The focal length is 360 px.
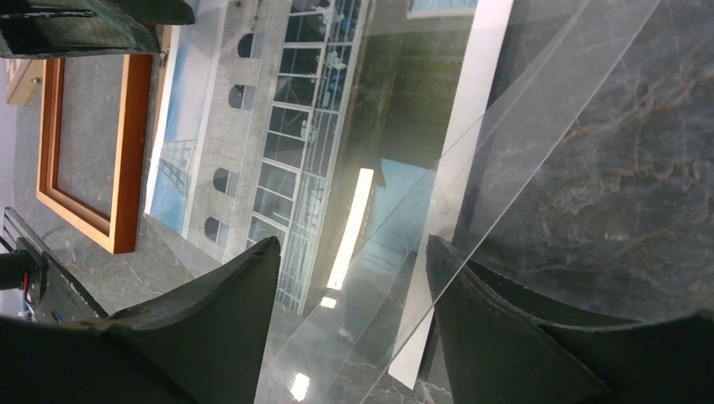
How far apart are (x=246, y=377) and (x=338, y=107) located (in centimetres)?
13.7

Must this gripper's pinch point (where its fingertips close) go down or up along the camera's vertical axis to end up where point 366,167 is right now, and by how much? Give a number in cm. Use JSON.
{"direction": "up", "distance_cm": 3.5}

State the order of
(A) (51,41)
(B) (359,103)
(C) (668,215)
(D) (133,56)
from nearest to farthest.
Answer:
(C) (668,215)
(B) (359,103)
(A) (51,41)
(D) (133,56)

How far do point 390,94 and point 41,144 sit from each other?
0.61m

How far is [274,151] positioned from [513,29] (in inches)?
5.78

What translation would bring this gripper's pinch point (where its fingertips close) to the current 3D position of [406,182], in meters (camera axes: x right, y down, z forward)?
(0.025, -0.027, 0.019)

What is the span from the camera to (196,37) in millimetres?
291

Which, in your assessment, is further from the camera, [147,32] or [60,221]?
[60,221]

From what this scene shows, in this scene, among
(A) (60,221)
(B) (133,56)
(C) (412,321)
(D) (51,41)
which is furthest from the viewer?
(A) (60,221)

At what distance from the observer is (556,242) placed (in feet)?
0.43

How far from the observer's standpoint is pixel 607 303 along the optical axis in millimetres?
122

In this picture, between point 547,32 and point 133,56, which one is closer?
point 547,32

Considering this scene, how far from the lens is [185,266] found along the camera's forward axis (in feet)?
0.99

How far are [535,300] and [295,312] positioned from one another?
157 millimetres

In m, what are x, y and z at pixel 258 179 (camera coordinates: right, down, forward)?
(-0.063, -0.016, 0.237)

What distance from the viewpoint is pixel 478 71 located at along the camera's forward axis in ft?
0.48

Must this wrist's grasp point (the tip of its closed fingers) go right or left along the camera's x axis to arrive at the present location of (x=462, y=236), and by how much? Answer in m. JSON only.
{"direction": "right", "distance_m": 0.046}

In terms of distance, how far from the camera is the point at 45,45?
0.23 m

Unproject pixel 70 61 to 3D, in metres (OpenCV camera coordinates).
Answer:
(-0.415, -0.208, 0.525)

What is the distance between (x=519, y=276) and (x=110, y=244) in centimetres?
38.0

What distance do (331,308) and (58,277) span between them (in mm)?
556

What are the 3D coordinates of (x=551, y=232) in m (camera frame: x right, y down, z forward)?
(0.072, 0.011, 0.132)

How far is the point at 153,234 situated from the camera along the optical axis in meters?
0.34

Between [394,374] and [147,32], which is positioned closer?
[394,374]

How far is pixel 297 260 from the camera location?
0.700ft

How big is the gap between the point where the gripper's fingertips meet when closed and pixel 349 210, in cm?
4.2

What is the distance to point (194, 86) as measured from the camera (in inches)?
11.51
